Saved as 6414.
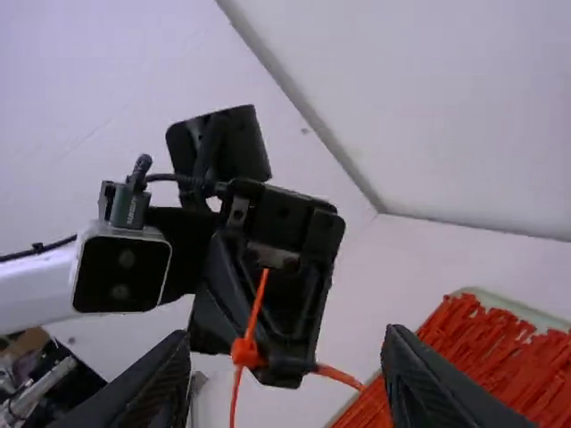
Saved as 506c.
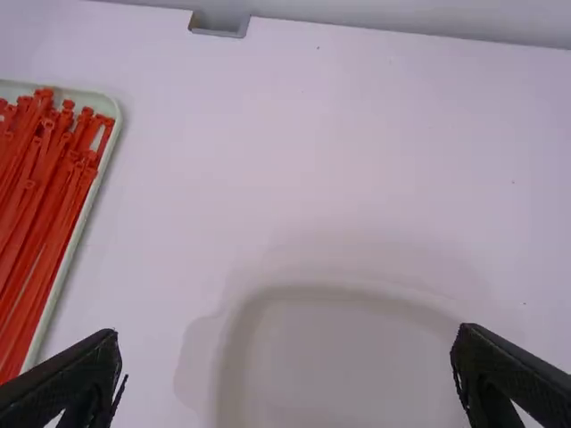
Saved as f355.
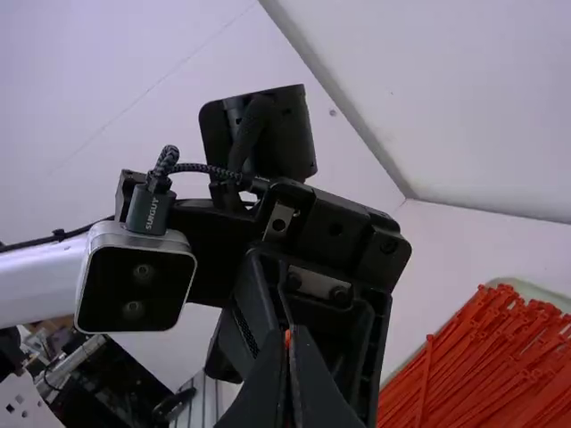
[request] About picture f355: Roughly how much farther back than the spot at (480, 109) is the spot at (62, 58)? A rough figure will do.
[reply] The gap is 17 cm.
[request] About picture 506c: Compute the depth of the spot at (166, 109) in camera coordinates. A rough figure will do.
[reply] 35 cm, roughly.
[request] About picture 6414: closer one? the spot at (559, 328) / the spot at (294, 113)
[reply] The spot at (559, 328) is in front.
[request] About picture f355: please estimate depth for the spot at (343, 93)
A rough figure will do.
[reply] I'd say 88 cm.
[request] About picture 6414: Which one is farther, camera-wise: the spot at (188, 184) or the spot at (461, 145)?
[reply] The farther one is the spot at (461, 145).
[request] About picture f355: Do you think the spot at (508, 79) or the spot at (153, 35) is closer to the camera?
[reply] That would be the spot at (508, 79).
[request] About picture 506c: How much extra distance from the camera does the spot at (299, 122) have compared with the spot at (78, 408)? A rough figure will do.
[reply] It's 26 cm farther away.
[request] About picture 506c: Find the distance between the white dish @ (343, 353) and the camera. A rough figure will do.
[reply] I'd estimate 27 cm.
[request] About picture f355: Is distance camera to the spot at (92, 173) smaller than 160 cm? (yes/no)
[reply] yes
